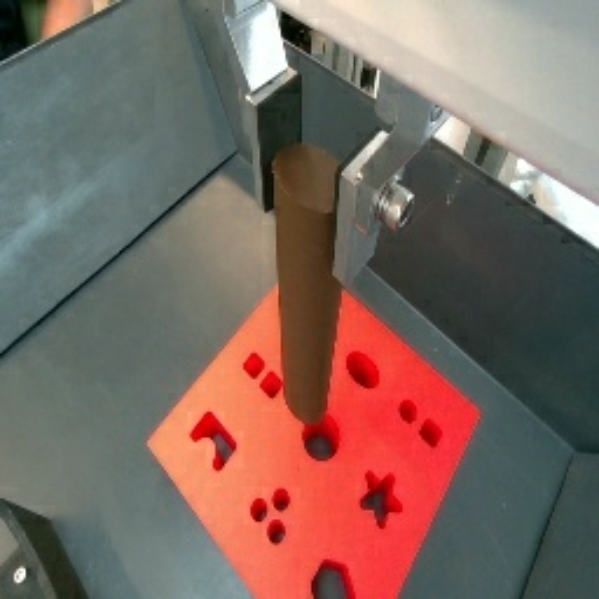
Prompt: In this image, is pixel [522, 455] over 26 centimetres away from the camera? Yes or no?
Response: Yes.

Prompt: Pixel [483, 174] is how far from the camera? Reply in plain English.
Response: 35.5 centimetres.

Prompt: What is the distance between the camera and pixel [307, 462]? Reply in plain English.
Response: About 33.5 centimetres.

